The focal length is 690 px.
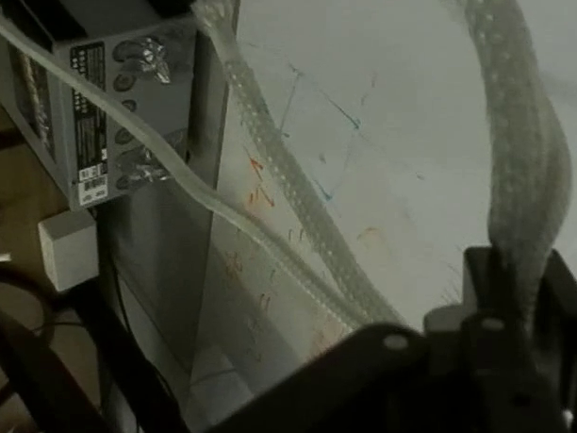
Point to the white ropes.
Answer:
(503, 64)

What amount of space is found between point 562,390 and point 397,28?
16.63 inches

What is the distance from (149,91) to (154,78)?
0.02m

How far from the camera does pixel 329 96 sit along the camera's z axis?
618mm

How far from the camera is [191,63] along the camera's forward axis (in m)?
0.74

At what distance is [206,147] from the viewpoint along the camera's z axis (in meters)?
0.85

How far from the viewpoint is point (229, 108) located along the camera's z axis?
0.77m

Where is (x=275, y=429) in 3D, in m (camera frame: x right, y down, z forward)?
(-0.002, 0.030, 0.099)

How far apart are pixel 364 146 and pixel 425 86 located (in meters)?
0.10

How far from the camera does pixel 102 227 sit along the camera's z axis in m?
1.31

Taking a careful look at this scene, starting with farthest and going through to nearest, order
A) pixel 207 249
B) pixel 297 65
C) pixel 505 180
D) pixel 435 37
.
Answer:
pixel 207 249 → pixel 297 65 → pixel 435 37 → pixel 505 180

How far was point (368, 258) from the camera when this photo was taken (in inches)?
26.15

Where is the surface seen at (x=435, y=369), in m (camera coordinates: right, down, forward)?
(0.026, 0.027, 0.120)

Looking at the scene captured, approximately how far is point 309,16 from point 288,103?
0.10 metres

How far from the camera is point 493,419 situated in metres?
0.09

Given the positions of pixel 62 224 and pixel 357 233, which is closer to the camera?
pixel 357 233

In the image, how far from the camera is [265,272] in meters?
0.86

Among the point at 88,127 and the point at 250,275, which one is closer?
the point at 88,127
